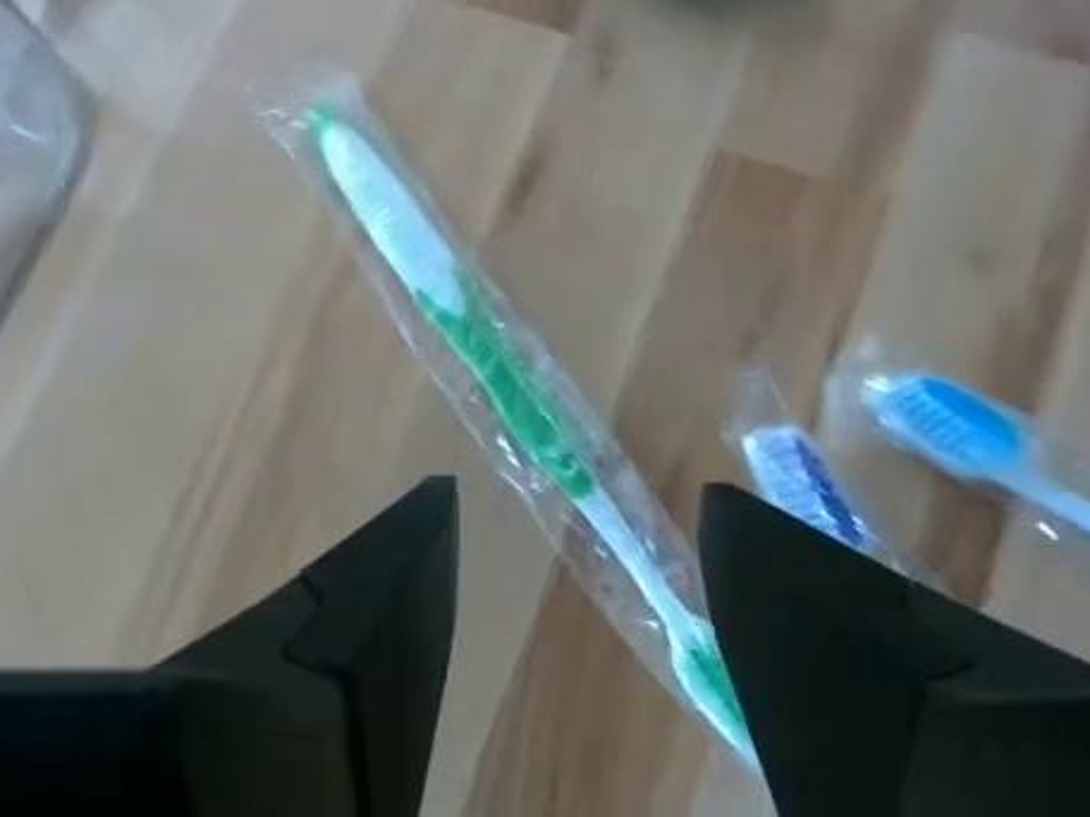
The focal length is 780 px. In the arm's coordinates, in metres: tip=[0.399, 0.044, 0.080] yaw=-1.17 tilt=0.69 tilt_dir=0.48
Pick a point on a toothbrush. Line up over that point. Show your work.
Toothbrush: pixel (938, 419)
Where the gripper would land: (574, 576)
Offset right in the image ≈ 0.073 m
Offset up in the image ≈ 0.028 m
Image right, in the arm's axes = (cos(yaw), sin(yaw)) = (cos(-1.17), sin(-1.17)) = (0.390, -0.921)
Image up, in the arm's axes = (-sin(yaw), cos(yaw)) = (0.921, 0.390)
Move = offset right × image right + offset up × image up = 0.073 × (0.390, -0.921) + 0.028 × (0.921, 0.390) = (0.054, -0.056) m
New position = tip + move = (0.399, 0.044) + (0.054, -0.056) = (0.453, -0.012) m
Length of the move = √(0.054² + (-0.056)²) = 0.078 m
Lined up to begin with (within 0.02 m)? 0.078 ≥ 0.02, so no
